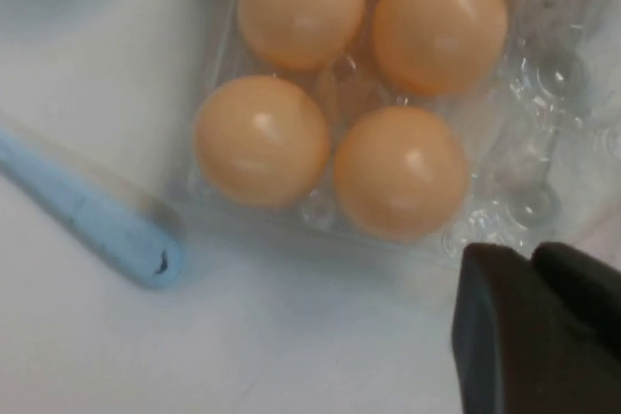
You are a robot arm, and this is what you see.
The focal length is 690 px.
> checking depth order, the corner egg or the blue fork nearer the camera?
The corner egg, it seems.
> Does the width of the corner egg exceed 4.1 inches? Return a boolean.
false
